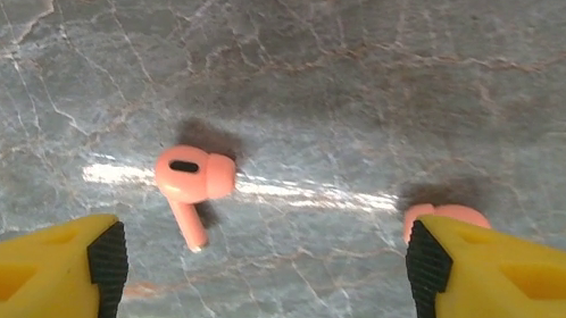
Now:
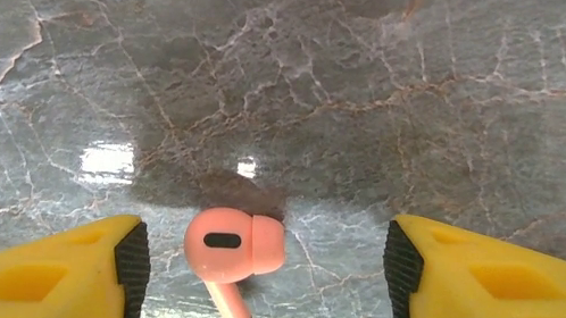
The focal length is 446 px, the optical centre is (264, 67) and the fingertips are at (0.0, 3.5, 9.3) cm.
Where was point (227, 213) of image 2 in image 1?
[190, 149]
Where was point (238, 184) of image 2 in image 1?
[201, 129]
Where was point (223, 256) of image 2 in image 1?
[184, 179]
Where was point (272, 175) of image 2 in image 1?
[227, 122]
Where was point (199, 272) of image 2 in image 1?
[165, 191]
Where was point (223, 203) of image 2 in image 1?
[188, 144]
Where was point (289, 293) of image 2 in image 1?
[240, 224]
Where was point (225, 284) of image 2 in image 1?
[185, 204]
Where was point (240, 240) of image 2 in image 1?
[198, 167]
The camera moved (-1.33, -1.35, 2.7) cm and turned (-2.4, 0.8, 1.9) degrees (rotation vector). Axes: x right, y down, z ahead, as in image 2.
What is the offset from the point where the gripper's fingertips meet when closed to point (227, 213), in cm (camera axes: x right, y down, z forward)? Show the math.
Same point in image 1: (190, 149)
Lens distortion: small
With the camera's turn undone = (190, 149) rotated by (2.4, -0.8, -1.9) degrees = (187, 132)
Disparity in y = 132 - 213 = -81 px
Pixels from centre = 132 - 67 = 65 px
Depth = (focal length * move down - pixels from centre * move ahead) / disparity = (446 * (-1.35) - 65 * 2.7) / (-81) = (-602.1 - 175.5) / (-81) = -777.6 / (-81) = 9.6 cm
Right of the camera = (x - centre x) * depth / focal length = (227 - 264) * 9.6 / 446 = -0.8 cm
Down from the camera = (y - centre y) * depth / focal length = (213 - 67) * 9.6 / 446 = 3.1 cm
Offset = (right, down, depth) - fingertips = (-0.8, 3.1, 9.6) - (0.0, 3.5, 9.3) = (-0.8, -0.4, 0.3) cm
Would the fingertips close on that exact spot? yes
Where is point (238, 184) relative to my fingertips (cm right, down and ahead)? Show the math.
Same point in image 1: (201, 129)
Lens distortion: small
With the camera's turn undone = (201, 129) rotated by (2.4, -0.8, -1.9) degrees = (197, 112)
Disparity in y = 112 - 184 = -72 px
Pixels from centre = 112 - 67 = 45 px
Depth = (focal length * move down - pixels from centre * move ahead) / disparity = (446 * (-1.35) - 45 * 2.7) / (-72) = (-602.1 - 121.5) / (-72) = -723.6 / (-72) = 10.1 cm
Right of the camera = (x - centre x) * depth / focal length = (238 - 264) * 10.1 / 446 = -0.6 cm
Down from the camera = (y - centre y) * depth / focal length = (184 - 67) * 10.1 / 446 = 2.6 cm
Offset = (right, down, depth) - fingertips = (-0.6, 2.6, 10.1) - (0.0, 3.5, 9.3) = (-0.6, -0.9, 0.8) cm
Would the fingertips close on that exact spot? maybe
